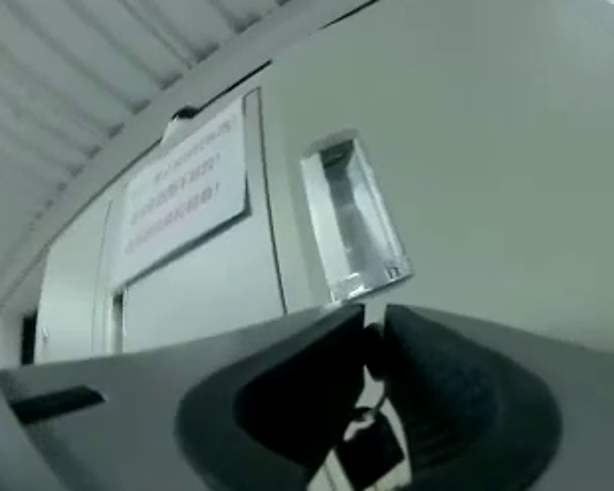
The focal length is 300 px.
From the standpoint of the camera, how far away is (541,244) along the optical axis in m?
0.120

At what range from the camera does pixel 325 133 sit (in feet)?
0.727

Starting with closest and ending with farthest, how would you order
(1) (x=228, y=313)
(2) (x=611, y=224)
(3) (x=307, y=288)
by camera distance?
1. (2) (x=611, y=224)
2. (3) (x=307, y=288)
3. (1) (x=228, y=313)

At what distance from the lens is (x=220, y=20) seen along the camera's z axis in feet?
3.560

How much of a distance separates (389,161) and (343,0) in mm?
1149

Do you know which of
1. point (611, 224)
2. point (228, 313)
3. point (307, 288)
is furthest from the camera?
point (228, 313)

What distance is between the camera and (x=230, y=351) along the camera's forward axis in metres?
0.082

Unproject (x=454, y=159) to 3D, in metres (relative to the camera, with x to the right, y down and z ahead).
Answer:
(0.087, -0.048, 0.157)

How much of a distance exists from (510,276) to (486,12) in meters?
0.216

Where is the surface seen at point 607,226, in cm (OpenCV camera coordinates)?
(14.1, 0.1, 10.1)

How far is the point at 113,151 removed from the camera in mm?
1553

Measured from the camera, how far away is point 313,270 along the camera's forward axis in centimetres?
19.3

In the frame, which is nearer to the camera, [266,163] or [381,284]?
[381,284]

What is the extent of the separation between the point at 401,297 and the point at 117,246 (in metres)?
0.343

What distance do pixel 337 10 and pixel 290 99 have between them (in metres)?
1.052

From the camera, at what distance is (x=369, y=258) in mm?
173

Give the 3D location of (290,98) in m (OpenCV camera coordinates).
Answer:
(-0.020, -0.137, 0.260)

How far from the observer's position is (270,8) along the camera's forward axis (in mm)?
1060

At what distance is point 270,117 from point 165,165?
0.540ft

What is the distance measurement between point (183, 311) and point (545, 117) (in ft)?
0.984

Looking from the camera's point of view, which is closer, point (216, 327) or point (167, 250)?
point (216, 327)

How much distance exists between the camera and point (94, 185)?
5.328 feet

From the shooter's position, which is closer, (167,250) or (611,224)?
(611,224)
